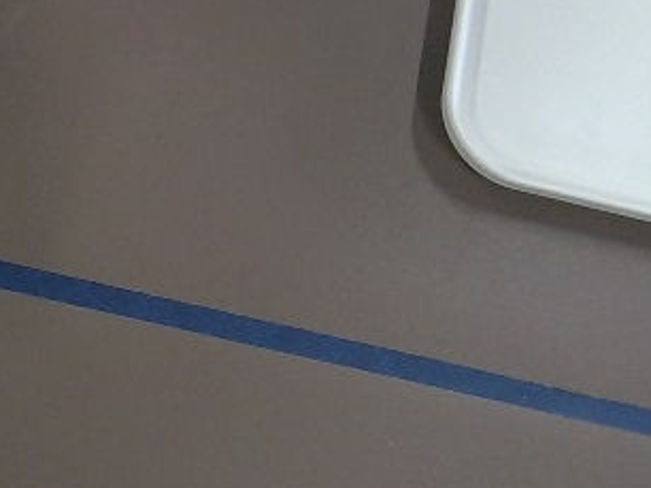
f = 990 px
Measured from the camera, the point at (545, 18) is 41.6 cm away.
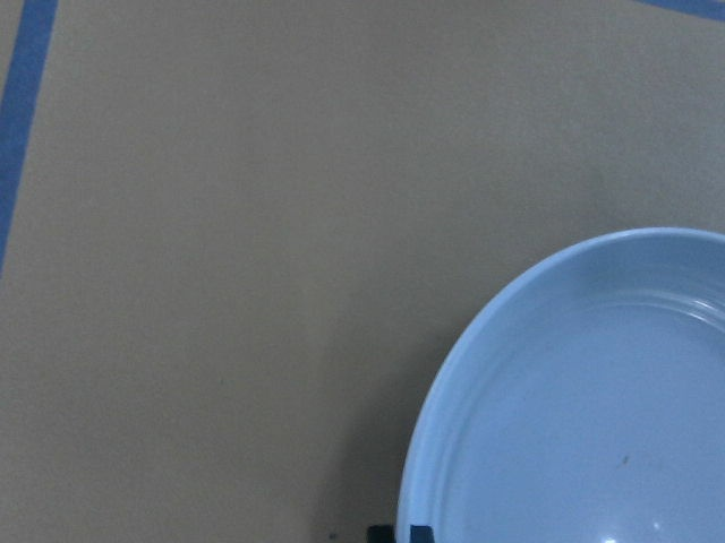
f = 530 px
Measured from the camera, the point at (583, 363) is 18.9 cm away.
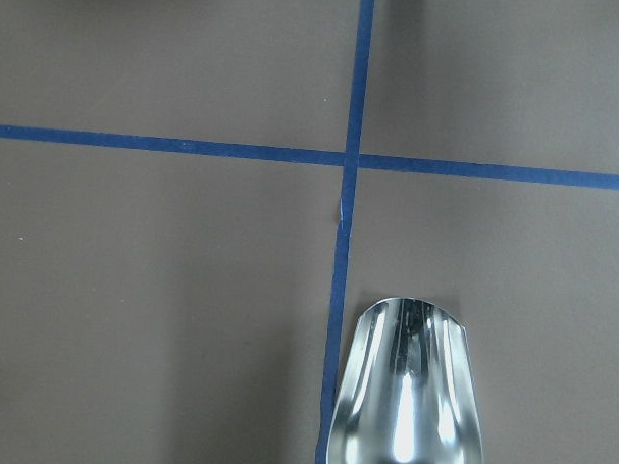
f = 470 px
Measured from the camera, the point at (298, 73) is 34.3 cm away.
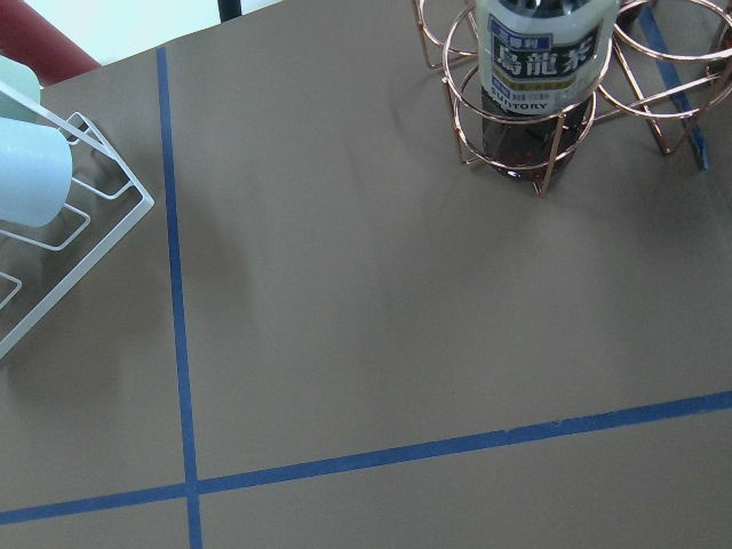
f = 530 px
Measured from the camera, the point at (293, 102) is 45.0 cm away.
